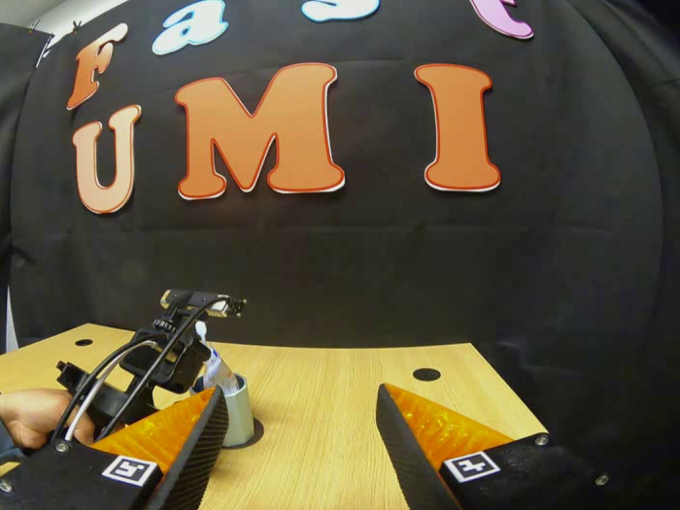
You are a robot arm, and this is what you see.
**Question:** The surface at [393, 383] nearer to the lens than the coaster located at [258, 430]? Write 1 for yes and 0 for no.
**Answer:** 0

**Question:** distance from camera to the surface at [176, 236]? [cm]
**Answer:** 63.7 cm

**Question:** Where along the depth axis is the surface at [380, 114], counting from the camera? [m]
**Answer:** 0.544 m

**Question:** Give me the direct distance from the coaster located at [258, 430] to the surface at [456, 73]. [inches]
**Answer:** 31.5 in

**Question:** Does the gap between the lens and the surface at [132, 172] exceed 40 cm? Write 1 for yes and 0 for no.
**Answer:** 1

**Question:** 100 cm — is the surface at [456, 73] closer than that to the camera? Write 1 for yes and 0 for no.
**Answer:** 1

